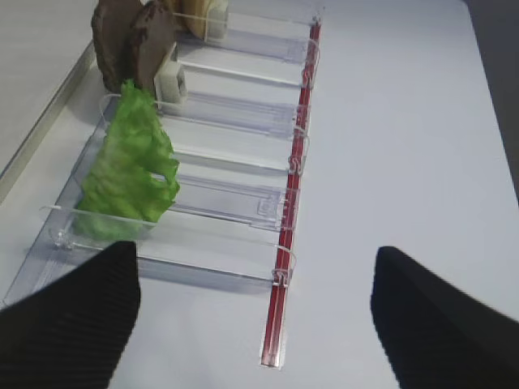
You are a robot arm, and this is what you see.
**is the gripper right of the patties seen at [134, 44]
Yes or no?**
Yes.

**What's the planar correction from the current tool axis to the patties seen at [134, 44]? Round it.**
Left by 10 cm, up by 5 cm.

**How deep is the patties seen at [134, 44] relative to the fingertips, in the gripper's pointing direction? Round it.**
~23 cm.

